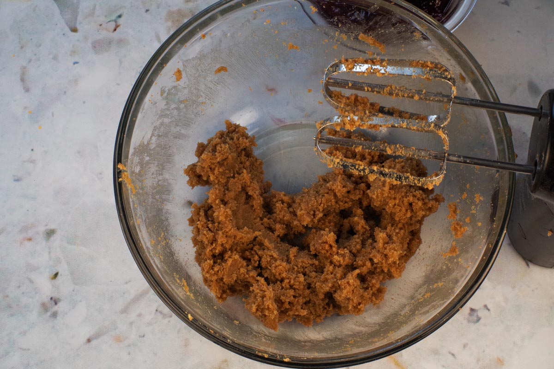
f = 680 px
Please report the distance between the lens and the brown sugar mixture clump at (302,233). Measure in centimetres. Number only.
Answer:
50.7
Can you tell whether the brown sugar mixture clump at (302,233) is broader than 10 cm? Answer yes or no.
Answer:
Yes.
